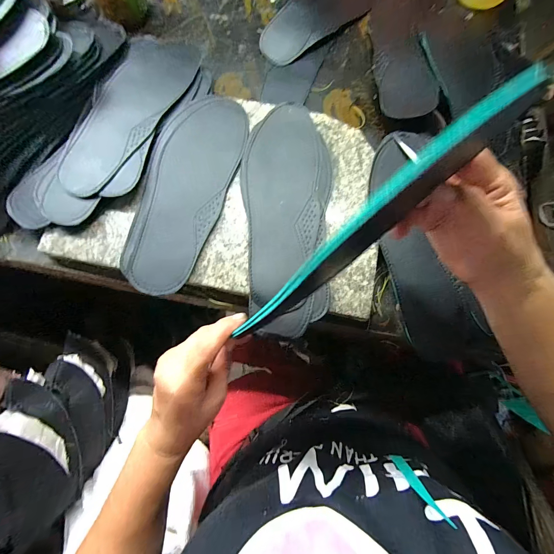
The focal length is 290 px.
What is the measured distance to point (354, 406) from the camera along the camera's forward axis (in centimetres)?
42.3

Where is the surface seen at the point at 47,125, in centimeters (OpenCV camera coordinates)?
(-29.5, -19.5, 37.4)

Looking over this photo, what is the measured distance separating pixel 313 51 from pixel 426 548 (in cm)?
59.5

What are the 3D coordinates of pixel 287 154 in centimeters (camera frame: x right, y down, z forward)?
(1.4, -15.7, 37.6)

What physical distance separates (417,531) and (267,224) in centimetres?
30.0

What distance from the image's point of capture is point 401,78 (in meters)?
0.415

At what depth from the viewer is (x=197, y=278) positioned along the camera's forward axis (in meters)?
0.345

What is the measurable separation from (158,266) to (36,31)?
1.028 feet

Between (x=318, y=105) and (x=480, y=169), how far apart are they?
314 millimetres

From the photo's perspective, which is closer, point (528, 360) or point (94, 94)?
point (528, 360)

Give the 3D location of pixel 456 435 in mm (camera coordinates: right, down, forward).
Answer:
(241, 212, 391)

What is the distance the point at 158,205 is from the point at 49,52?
0.738 ft

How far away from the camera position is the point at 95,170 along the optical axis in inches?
14.10

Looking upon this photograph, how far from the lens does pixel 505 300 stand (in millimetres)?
241

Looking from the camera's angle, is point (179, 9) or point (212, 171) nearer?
point (212, 171)

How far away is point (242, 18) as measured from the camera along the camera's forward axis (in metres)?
0.481

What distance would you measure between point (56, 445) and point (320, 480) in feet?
1.333

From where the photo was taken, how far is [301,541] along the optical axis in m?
0.212

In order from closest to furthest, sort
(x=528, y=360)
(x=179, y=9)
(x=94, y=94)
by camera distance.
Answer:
(x=528, y=360), (x=94, y=94), (x=179, y=9)

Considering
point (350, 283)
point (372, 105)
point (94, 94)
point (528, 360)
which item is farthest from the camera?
point (372, 105)

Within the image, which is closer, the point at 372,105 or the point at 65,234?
the point at 65,234

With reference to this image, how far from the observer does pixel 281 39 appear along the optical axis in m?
0.453

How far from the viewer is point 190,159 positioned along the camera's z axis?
0.374 metres
